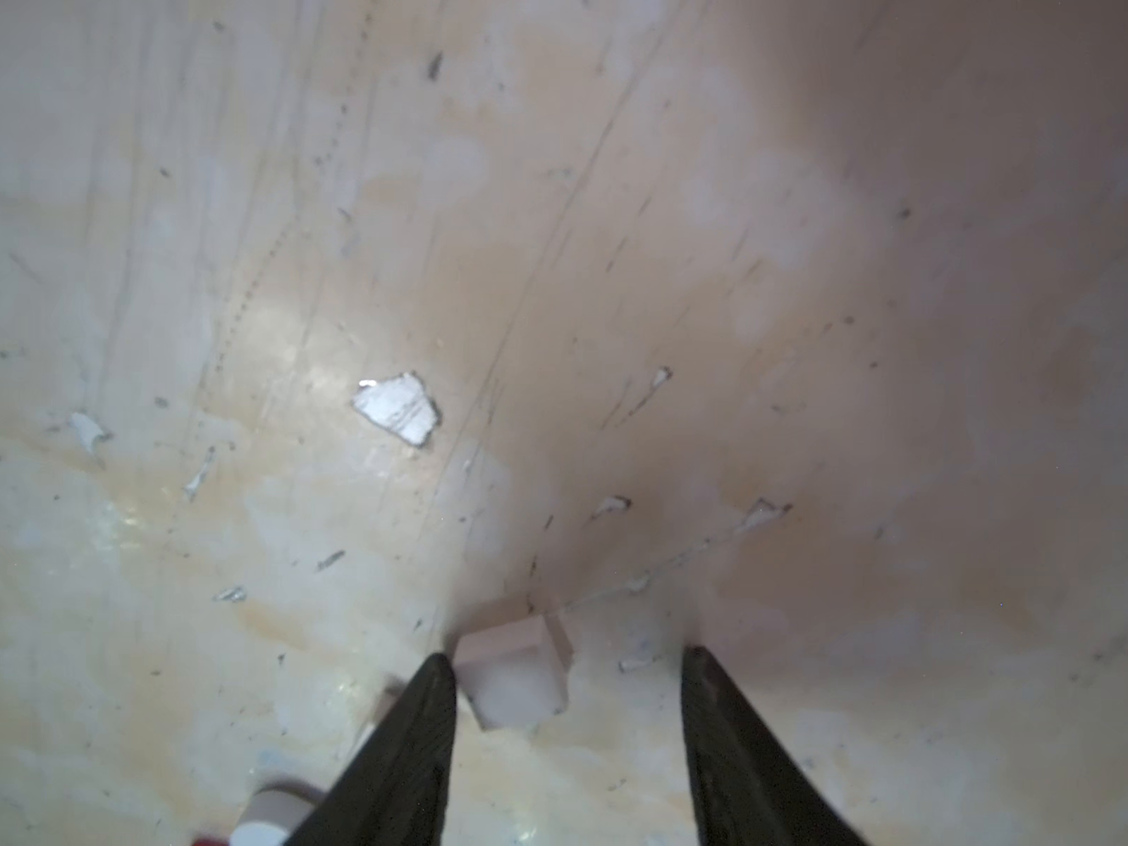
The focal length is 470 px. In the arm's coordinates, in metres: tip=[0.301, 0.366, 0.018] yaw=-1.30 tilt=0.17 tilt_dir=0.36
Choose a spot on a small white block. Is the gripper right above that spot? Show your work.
Small white block: pixel (516, 678)
Spot straight below the gripper: (570, 679)
Gap right in the image: about -0.010 m
Gap up in the image: about 0.006 m
Image right, in the arm's axes = (cos(yaw), sin(yaw)) = (cos(-1.30), sin(-1.30)) = (0.267, -0.964)
Image up, in the arm's axes = (-sin(yaw), cos(yaw)) = (0.964, 0.267)
Move = gap right * image right + gap up * image up = -0.010 * (0.267, -0.964) + 0.006 * (0.964, 0.267) = (0.003, 0.011) m
Goal = tip + move = (0.301, 0.366) + (0.003, 0.011) = (0.304, 0.377) m
Length of the move = sqrt(0.003^2 + 0.011^2) = 0.011 m
Lined up (within 0.02 m)? 0.011 < 0.02, so yes
